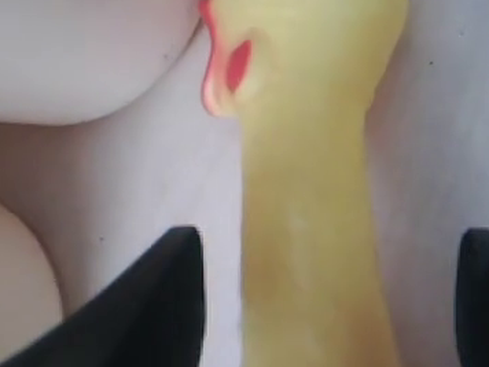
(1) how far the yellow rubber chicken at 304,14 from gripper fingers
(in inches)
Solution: 2.1 inches
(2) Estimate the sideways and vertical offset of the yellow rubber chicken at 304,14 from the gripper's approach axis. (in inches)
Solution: 0.2 inches left, then 1.5 inches up
